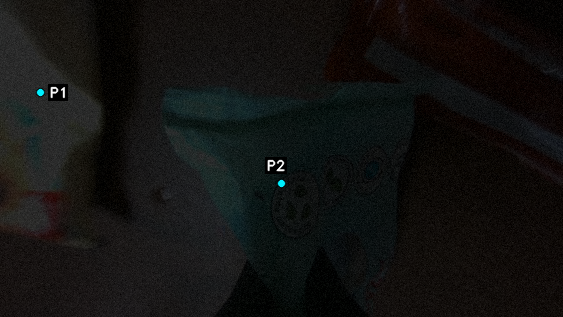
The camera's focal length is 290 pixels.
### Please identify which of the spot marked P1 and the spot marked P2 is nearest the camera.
The spot marked P2

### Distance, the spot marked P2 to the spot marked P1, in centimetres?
12.4 centimetres

